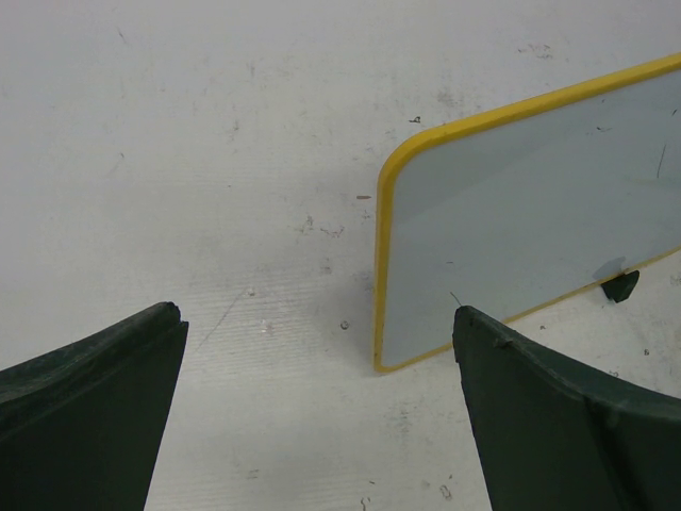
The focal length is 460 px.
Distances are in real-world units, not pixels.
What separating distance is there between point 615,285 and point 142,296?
38.6 cm

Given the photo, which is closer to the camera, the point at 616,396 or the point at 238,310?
the point at 616,396

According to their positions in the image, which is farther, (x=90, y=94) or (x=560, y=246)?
(x=90, y=94)

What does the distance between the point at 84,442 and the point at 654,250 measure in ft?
1.385

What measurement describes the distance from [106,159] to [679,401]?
40.0 cm

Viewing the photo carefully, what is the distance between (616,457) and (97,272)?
36.5 cm

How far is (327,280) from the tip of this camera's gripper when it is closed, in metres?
0.222

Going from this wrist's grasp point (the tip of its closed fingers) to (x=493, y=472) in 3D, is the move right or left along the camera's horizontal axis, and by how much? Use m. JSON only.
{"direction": "right", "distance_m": 0.045}

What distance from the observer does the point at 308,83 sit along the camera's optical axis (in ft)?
1.364

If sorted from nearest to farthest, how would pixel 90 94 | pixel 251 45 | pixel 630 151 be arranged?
pixel 630 151 < pixel 90 94 < pixel 251 45

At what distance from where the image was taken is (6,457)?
0.225 feet

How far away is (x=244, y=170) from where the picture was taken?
0.386 meters

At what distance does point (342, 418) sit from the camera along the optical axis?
34.4cm

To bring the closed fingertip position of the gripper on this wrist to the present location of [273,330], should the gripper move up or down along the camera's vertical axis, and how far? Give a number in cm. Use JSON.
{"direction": "down", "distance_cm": 3.9}

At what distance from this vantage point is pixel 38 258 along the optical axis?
34.5cm

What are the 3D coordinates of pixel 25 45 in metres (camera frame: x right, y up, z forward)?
(-0.273, 0.182, 0.390)

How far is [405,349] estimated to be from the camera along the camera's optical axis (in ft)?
1.054

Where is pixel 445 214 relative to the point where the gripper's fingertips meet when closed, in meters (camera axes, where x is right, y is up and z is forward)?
(0.057, 0.038, 0.067)

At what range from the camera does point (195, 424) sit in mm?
330

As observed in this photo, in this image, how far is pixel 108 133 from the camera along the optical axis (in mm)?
379

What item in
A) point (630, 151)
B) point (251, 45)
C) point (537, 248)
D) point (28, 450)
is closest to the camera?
point (28, 450)

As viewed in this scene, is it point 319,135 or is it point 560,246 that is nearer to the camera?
point 560,246

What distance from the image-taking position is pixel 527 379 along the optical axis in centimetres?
9.1

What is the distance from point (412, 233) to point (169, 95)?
284 mm

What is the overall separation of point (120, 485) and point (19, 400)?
0.045 metres

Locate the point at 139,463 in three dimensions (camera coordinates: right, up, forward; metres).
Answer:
(-0.051, -0.053, 0.115)

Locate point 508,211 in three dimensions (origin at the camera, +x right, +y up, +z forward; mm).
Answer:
(86, 23, 238)
